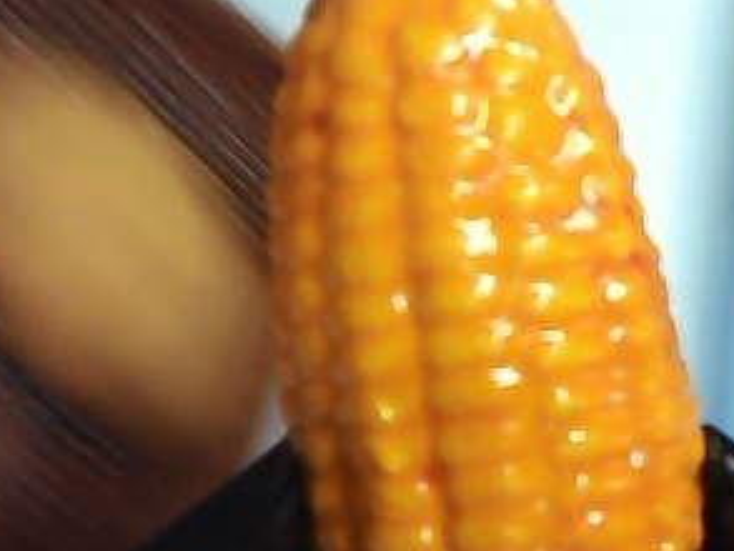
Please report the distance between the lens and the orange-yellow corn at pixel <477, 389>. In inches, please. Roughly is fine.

approx. 4 inches

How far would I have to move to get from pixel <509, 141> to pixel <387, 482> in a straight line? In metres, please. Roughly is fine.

approx. 0.03 metres

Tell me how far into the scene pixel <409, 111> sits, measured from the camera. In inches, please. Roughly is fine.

approx. 4 inches

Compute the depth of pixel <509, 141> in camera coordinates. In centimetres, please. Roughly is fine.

approx. 11 centimetres

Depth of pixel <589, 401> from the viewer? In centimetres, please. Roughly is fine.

approx. 11 centimetres

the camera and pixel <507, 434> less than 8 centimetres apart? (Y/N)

N

